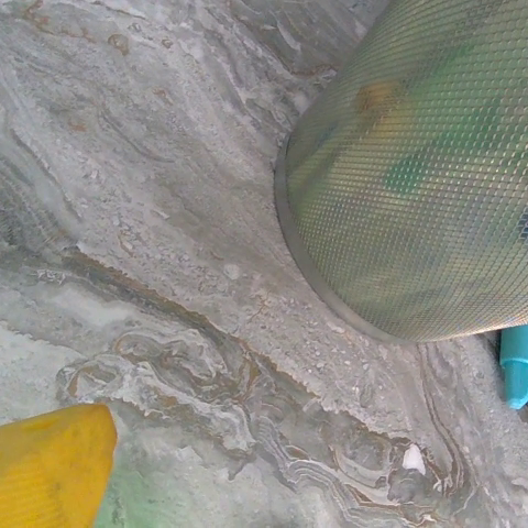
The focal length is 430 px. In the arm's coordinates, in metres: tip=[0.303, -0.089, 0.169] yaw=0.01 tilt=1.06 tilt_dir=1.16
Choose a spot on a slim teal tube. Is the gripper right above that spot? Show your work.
Slim teal tube: pixel (520, 373)
Going straight down, the gripper lands at: (140, 457)
Gap right in the picture ≈ 0.292 m
Gap up in the picture ≈ 0.075 m
Picture right, in the arm's axes = (cos(yaw), sin(yaw)) = (cos(0.01), sin(0.01)) = (1.000, 0.010)
Picture up, in the arm's axes = (-sin(yaw), cos(yaw)) = (-0.010, 1.000)
Move = gap right × picture right + gap up × picture up = 0.292 × (1.000, 0.010) + 0.075 × (-0.010, 1.000) = (0.291, 0.078) m
Goal = tip + move = (0.303, -0.089) + (0.291, 0.078) = (0.594, -0.011) m
Length of the move = √(0.291² + 0.078²) = 0.301 m
Lined up (within 0.02 m)? 0.301 ≥ 0.02, so no
